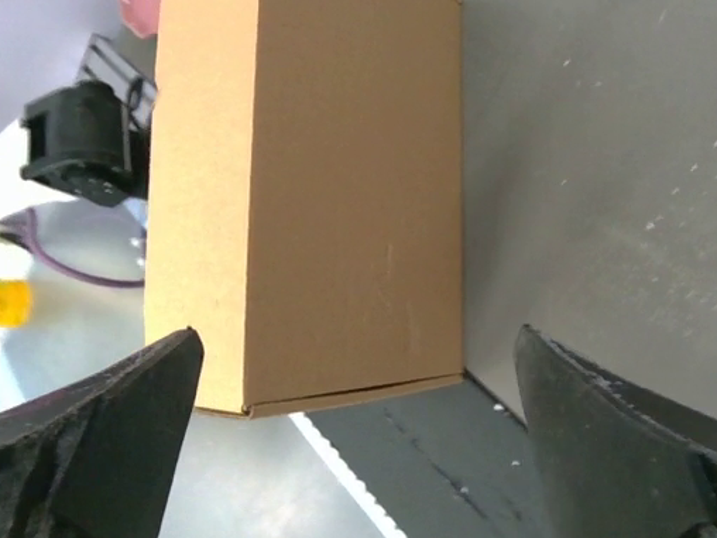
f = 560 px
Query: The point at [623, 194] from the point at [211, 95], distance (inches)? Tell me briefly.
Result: The distance from the point at [623, 194] to the point at [211, 95] is 8.8 inches.
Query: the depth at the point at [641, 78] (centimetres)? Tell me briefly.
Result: Relative to the camera, the point at [641, 78] sits at a depth of 30.0 centimetres.
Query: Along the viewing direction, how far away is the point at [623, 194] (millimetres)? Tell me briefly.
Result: Along the camera's viewing axis, the point at [623, 194] is 303 millimetres out.
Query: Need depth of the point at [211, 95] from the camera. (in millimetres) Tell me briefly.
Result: From the lens, the point at [211, 95] is about 235 millimetres away.
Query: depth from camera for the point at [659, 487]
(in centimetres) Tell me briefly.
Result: The point at [659, 487] sits 7.8 centimetres from the camera.
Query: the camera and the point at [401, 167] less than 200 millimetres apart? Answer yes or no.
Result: no
